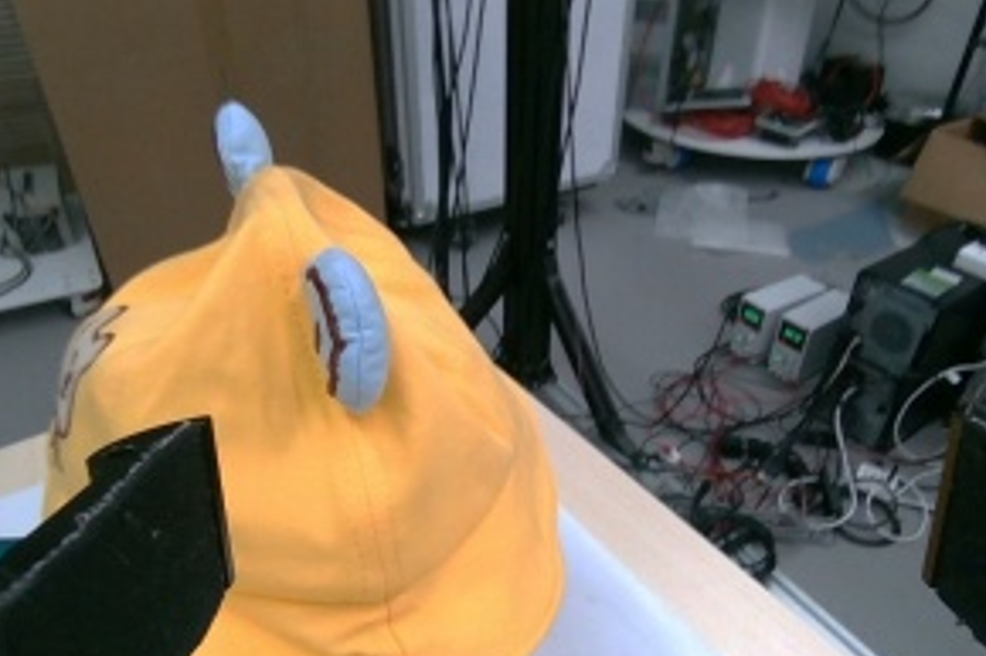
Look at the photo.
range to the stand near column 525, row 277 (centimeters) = 149.7
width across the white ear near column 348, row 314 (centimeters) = 1.7
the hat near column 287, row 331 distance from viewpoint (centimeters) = 20.6
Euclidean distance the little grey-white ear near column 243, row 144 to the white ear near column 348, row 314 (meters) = 0.117
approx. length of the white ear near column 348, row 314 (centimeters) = 4.1
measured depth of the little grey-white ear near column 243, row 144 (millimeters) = 256
